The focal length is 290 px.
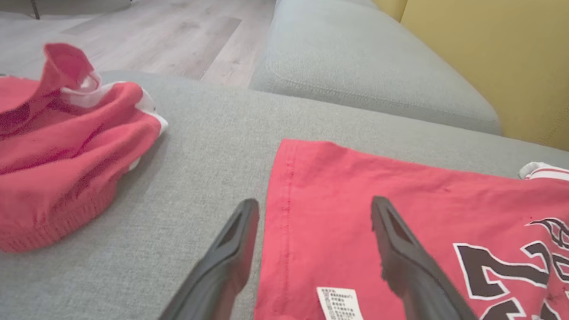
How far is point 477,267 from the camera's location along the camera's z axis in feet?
0.618

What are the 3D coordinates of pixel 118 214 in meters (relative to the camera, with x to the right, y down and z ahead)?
(-0.111, 0.037, 0.200)

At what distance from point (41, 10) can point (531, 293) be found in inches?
89.90

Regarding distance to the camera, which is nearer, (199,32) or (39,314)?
(39,314)

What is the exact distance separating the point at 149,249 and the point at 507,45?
0.875m

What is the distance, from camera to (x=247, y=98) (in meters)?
0.381

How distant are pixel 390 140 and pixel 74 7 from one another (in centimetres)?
216.6

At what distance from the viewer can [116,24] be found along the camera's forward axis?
5.479 feet

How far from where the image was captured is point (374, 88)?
1.870 ft

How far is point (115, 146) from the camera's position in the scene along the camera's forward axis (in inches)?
7.87

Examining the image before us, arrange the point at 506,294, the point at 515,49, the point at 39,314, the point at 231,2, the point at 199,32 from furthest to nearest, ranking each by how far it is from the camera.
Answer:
the point at 231,2 → the point at 199,32 → the point at 515,49 → the point at 506,294 → the point at 39,314

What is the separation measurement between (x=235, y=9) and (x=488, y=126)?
2.349m

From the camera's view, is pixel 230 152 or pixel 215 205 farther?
pixel 230 152

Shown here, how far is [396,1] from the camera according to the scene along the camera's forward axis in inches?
58.78

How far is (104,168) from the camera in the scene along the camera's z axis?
19.4cm

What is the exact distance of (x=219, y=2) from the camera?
8.373 ft

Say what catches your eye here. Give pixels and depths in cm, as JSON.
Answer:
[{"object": "floor", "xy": [171, 28], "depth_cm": 177.5}, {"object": "backrest", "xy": [554, 46], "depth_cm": 54.4}]

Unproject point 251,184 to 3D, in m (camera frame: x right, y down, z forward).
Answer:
(-0.026, 0.020, 0.236)
